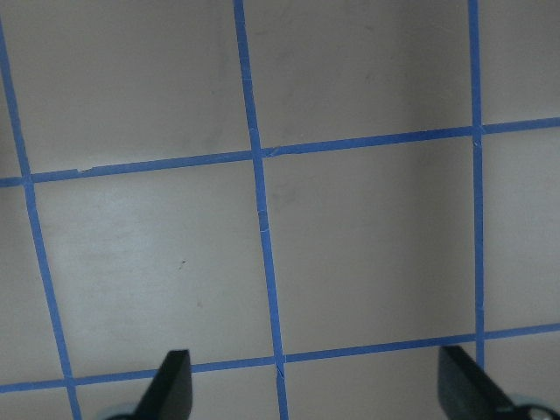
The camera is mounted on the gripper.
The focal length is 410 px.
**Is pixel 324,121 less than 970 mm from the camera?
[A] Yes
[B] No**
A

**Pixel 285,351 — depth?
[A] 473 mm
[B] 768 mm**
A

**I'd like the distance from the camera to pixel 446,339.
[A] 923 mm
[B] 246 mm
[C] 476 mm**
C

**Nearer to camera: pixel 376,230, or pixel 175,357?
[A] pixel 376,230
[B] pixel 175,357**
B

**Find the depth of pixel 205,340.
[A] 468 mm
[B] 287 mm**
A

